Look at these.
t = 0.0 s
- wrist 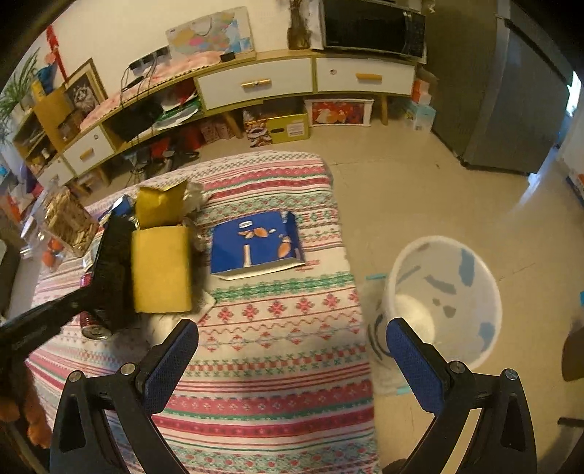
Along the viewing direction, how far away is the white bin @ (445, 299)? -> 32.9 cm
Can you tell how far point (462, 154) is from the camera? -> 76.6 cm
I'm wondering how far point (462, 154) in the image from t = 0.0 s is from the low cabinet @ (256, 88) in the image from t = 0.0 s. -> 98.7 cm
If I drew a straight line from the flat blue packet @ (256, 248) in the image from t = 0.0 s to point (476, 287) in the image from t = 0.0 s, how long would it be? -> 32.2 cm
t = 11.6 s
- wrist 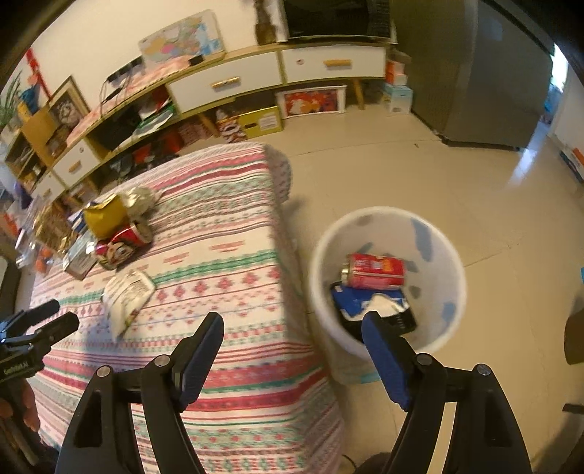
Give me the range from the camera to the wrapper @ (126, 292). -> 22.4 cm
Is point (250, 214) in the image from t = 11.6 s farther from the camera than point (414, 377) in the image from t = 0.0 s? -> yes
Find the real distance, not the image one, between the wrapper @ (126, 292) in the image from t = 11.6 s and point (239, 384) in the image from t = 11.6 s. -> 18.1 cm
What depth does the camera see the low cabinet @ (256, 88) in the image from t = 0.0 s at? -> 72.6 cm
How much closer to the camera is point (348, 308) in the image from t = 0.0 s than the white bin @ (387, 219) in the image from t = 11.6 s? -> 4.9 cm
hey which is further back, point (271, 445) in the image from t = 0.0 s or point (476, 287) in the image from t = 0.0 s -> point (476, 287) in the image from t = 0.0 s
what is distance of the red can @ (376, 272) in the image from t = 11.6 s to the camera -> 29.8 cm
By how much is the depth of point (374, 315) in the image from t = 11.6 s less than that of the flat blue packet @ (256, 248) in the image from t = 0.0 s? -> 13.3 cm
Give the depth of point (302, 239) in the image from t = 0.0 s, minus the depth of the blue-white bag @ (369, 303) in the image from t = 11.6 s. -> -4.2 cm
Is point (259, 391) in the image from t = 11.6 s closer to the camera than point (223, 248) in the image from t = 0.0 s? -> yes
